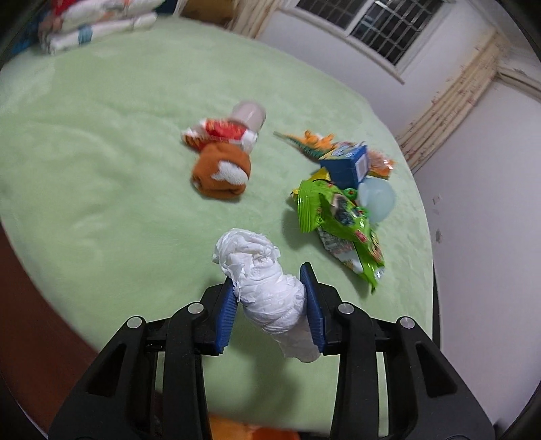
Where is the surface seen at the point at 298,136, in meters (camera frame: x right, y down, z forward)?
(0.049, -0.153, 0.359)

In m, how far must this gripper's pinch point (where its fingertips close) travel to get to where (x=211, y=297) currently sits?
0.05

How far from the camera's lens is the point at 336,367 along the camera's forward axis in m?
0.14

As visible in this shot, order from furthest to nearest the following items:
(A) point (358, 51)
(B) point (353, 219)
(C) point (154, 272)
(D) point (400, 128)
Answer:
(D) point (400, 128) > (A) point (358, 51) > (B) point (353, 219) > (C) point (154, 272)

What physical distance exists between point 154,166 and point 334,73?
7.349 ft

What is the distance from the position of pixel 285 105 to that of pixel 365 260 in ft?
1.31

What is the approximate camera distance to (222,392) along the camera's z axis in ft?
0.35

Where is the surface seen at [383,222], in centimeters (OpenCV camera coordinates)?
(18.5, 0.4, 30.9)

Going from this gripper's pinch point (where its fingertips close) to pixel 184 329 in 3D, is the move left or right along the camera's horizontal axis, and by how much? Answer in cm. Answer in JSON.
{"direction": "left", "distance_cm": 3.2}

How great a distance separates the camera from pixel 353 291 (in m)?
0.20

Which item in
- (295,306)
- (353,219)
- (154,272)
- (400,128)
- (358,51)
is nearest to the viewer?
(295,306)

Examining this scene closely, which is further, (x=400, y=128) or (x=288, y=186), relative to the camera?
(x=400, y=128)

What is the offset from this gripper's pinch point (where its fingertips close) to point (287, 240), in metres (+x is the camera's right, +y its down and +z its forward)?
(0.016, -0.014, 0.073)

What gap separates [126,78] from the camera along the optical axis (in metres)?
0.27

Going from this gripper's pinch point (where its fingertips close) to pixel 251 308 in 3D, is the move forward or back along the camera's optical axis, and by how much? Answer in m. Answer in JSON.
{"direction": "back", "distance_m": 0.036}

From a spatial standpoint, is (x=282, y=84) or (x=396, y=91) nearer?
(x=282, y=84)

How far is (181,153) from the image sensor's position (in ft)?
0.69

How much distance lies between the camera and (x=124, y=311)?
0.11 metres

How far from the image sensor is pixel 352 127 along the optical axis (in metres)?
0.57

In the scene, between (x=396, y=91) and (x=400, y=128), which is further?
(x=400, y=128)

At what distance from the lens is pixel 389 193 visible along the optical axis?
260mm

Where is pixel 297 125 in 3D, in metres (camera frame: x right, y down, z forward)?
(0.052, -0.191, 0.389)

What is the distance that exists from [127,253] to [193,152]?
136 millimetres

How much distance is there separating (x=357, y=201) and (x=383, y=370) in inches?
7.69

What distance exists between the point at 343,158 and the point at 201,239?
0.20 metres

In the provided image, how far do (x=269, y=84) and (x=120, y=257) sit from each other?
0.57 m

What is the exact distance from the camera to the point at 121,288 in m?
0.12
